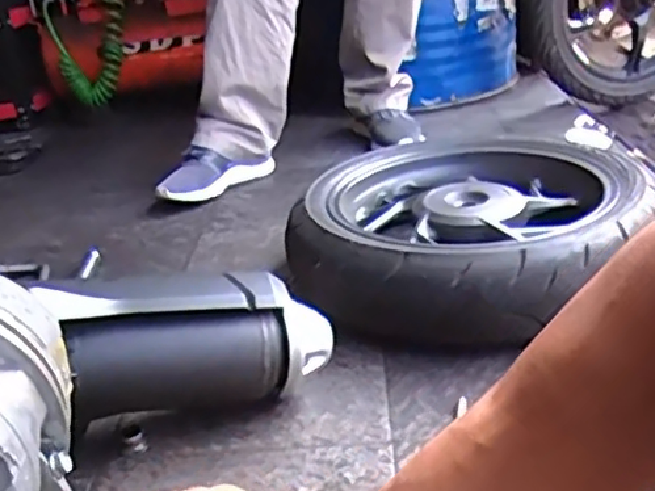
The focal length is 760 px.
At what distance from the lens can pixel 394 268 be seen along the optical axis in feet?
2.82

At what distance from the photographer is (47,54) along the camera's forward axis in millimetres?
1970

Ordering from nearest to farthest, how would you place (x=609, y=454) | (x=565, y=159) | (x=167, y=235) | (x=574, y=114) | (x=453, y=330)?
(x=609, y=454), (x=453, y=330), (x=565, y=159), (x=167, y=235), (x=574, y=114)

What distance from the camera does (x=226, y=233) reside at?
1271 millimetres

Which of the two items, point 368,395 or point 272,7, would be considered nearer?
point 368,395

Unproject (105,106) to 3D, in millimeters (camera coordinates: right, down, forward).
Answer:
(-576, -360, 1962)

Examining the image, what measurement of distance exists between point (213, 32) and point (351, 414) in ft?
2.76

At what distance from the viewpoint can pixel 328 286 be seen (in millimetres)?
892

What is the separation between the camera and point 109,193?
1.52m

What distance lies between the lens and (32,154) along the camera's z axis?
5.732ft

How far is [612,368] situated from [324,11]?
154.1 cm

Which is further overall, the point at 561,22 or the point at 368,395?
the point at 561,22

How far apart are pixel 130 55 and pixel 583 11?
1069 mm

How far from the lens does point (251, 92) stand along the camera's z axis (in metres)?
1.40

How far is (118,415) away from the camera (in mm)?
807

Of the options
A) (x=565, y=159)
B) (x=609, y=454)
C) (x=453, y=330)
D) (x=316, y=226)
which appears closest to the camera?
(x=609, y=454)

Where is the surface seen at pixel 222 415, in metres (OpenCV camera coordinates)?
(-0.111, 0.180, 0.804)

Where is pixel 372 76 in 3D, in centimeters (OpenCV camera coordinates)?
(8.8, -33.5, 152.4)

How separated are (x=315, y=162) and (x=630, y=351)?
1.24 metres

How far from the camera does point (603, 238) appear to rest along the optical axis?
2.774 ft

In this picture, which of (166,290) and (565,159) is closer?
(166,290)

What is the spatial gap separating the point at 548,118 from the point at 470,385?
947 mm

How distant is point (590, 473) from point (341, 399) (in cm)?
49.4
